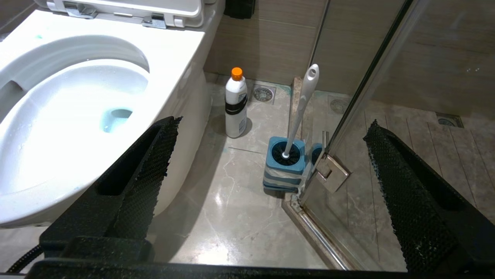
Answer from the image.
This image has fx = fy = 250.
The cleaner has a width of 2.9 inches.
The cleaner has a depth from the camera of 29.9 inches.
